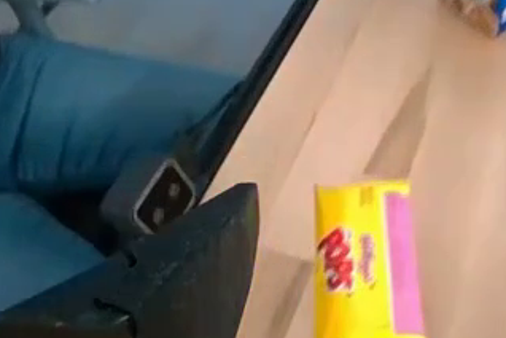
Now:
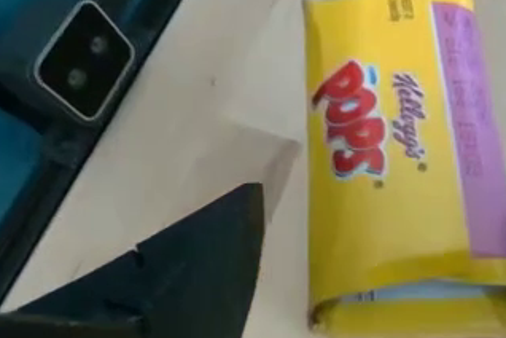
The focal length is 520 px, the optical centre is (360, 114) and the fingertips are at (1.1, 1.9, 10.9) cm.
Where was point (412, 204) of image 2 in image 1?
[366, 306]
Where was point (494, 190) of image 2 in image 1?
[411, 298]
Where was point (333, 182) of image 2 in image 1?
[326, 294]
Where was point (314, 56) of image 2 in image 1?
[319, 221]
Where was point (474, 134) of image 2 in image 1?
[403, 267]
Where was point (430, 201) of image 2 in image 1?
[375, 305]
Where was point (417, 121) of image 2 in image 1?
[371, 261]
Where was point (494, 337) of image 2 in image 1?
out of view
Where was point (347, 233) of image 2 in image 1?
[333, 321]
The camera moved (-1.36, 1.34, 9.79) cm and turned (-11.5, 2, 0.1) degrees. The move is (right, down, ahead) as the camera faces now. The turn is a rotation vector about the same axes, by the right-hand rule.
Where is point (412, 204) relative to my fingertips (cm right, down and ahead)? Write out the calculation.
Match in image 1: (366, 306)
Lens distortion: small
Corrected for the turn = (366, 306) rotated by (11.5, -2, -0.1) degrees = (348, 194)
Disparity in x = 348 - 412 = -64 px
Pixels from centre = 348 - 360 = -12 px
Depth = (focal length * move right - pixels from centre * move ahead) / disparity = (520 * (-1.36) - (-12) * 9.79) / (-64) = (-707.2 - (-117.48)) / (-64) = -589.72 / (-64) = 9.2 cm
Right of the camera = (x - centre x) * depth / focal length = (412 - 360) * 9.2 / 520 = 0.9 cm
Down from the camera = (y - centre y) * depth / focal length = (204 - 114) * 9.2 / 520 = 1.6 cm
Offset = (right, down, depth) - fingertips = (0.9, 1.6, 9.2) - (1.1, 1.9, 10.9) = (-0.2, -0.3, -1.7) cm
Between the fingers? yes
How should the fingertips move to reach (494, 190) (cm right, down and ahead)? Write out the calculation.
Match in image 1: (411, 298)
Lens distortion: small
Corrected for the turn = (411, 298) rotated by (11.5, -2, -0.1) degrees = (391, 187)
Disparity in x = 391 - 494 = -103 px
Pixels from centre = 391 - 360 = 31 px
Depth = (focal length * move right - pixels from centre * move ahead) / disparity = (520 * (-1.36) - 31 * 9.79) / (-103) = (-707.2 - 303.49) / (-103) = -1010.69 / (-103) = 9.8 cm
Right of the camera = (x - centre x) * depth / focal length = (494 - 360) * 9.8 / 520 = 2.5 cm
Down from the camera = (y - centre y) * depth / focal length = (190 - 114) * 9.8 / 520 = 1.4 cm
Offset = (right, down, depth) - fingertips = (2.5, 1.4, 9.8) - (1.1, 1.9, 10.9) = (1.4, -0.5, -1.1) cm
Between the fingers? yes
